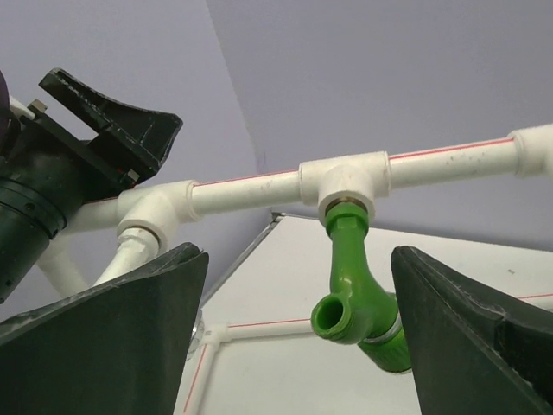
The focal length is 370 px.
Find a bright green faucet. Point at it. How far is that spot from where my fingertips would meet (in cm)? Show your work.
Where the fingertips would meet: at (297, 251), depth ~ 14.9 cm
Bright green faucet: at (356, 319), depth ~ 17.1 cm
Ahead = object depth - fingertip depth = 17.1 - 14.9 = 2.2 cm
Right of the fingertips ~ 2.7 cm
Down from the fingertips ~ 3.4 cm
Straight-line distance = sqrt(ahead**2 + right**2 + down**2) = sqrt(2.2**2 + 2.7**2 + 3.4**2) = 4.9 cm
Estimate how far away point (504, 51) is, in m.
0.539
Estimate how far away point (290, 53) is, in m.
0.718
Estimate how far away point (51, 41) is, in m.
0.512
